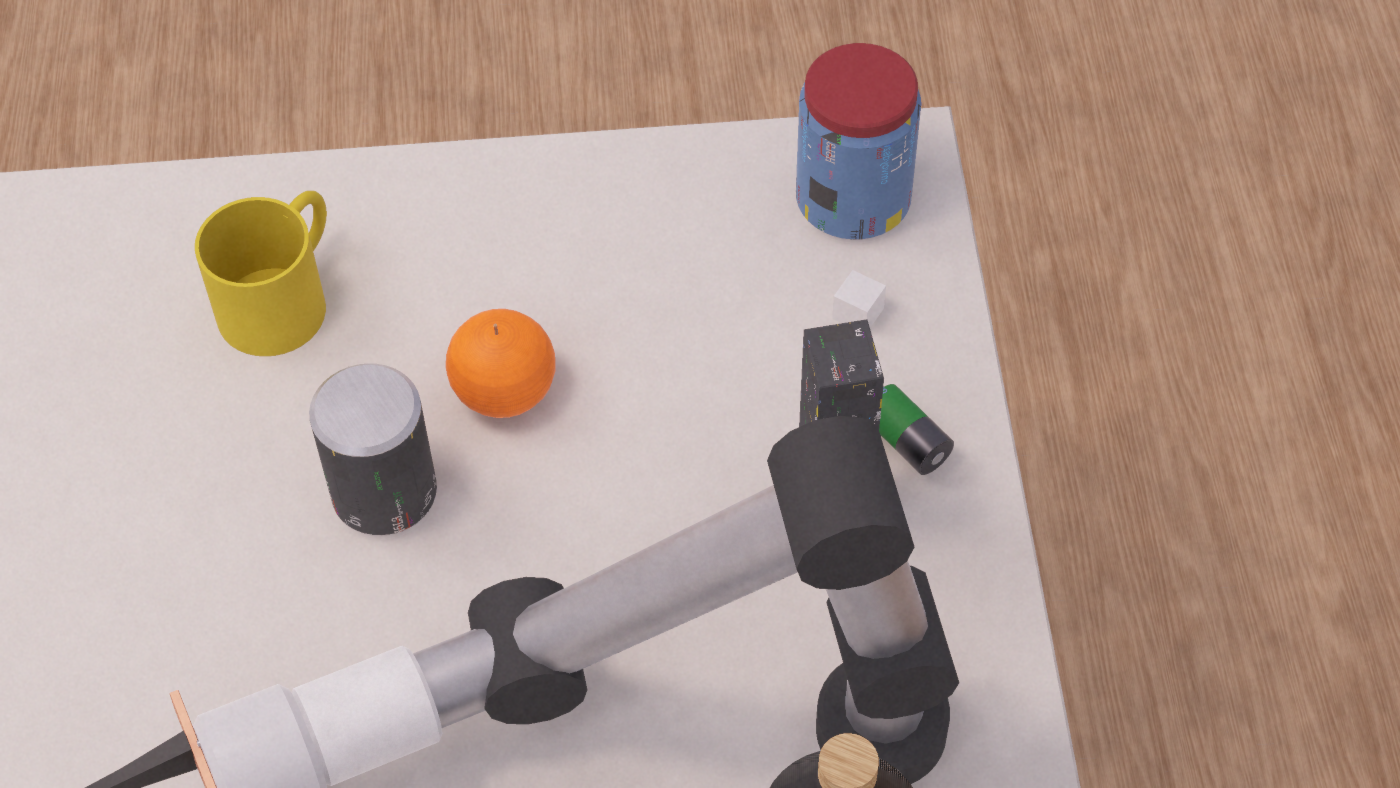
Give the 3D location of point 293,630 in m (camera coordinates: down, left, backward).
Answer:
(0.160, 0.274, -1.557)

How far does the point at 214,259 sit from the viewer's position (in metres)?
1.677

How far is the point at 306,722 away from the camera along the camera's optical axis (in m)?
1.403

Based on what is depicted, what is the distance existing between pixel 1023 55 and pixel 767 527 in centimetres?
170.3

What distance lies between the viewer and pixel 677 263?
1729mm

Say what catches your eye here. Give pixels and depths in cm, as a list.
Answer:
- can (374, 448): 151.0 cm
- battery (912, 432): 160.5 cm

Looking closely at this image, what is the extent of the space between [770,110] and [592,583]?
4.922ft

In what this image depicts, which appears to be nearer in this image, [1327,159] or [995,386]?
[995,386]

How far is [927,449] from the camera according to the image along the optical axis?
1.597 m

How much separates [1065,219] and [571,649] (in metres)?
1.444

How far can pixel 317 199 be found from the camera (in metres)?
1.687

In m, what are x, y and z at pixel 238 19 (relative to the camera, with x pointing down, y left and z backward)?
(-0.471, 0.580, -2.903)

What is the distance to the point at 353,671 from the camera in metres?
1.428

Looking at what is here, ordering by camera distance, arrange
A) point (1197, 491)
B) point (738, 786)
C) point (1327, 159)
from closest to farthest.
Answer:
1. point (738, 786)
2. point (1197, 491)
3. point (1327, 159)

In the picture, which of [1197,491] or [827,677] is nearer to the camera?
[827,677]

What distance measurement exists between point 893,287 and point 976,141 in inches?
43.44

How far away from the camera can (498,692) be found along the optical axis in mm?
1433

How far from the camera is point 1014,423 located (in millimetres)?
2549
